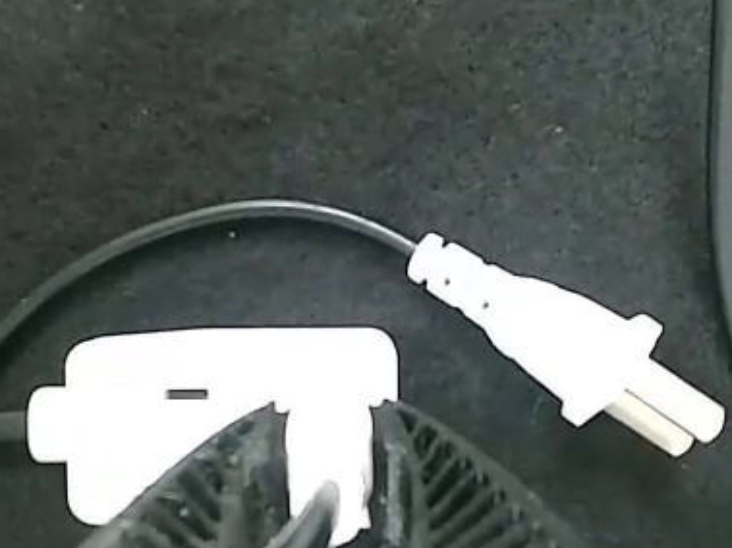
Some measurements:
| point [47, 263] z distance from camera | 145 mm |
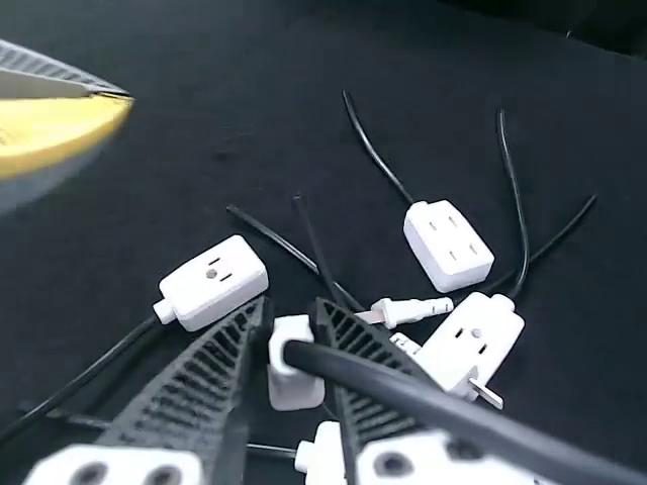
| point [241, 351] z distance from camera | 108 mm |
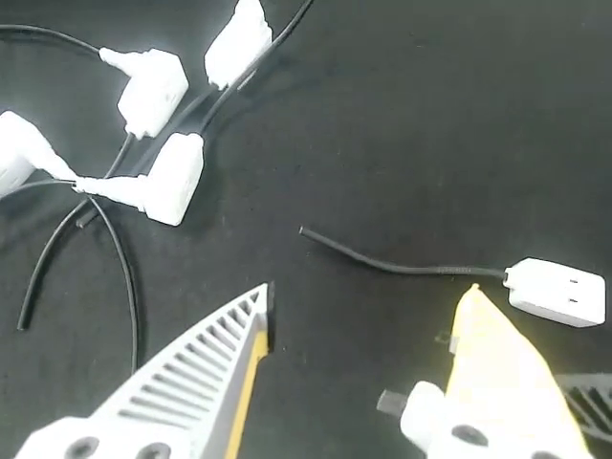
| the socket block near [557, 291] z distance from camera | 249 mm |
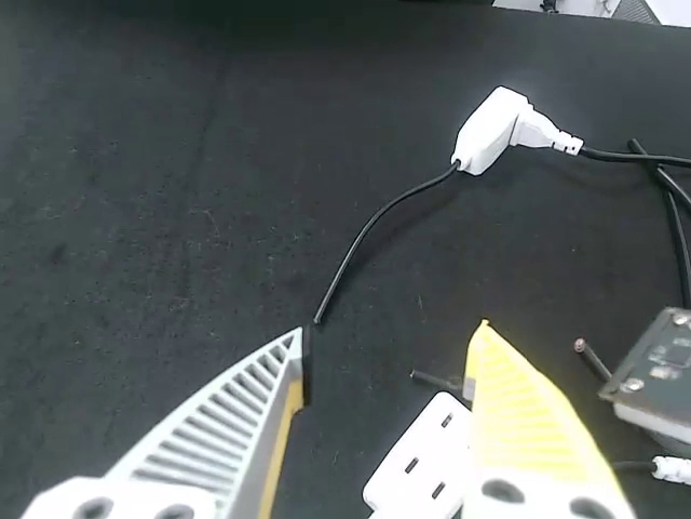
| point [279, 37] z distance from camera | 352 mm |
